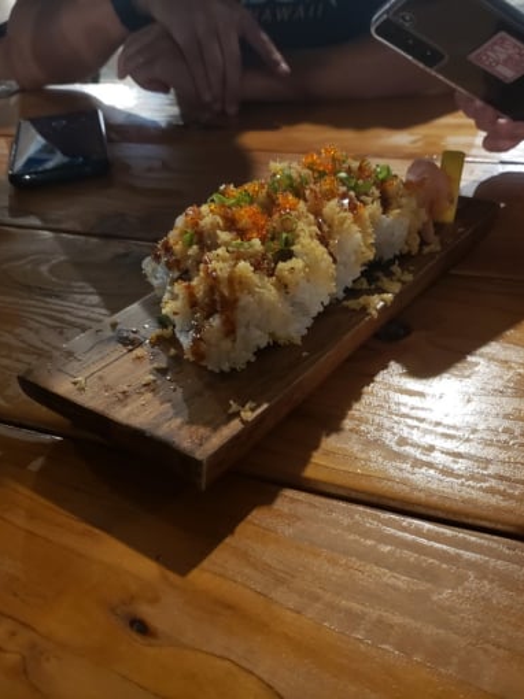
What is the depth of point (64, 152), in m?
0.64
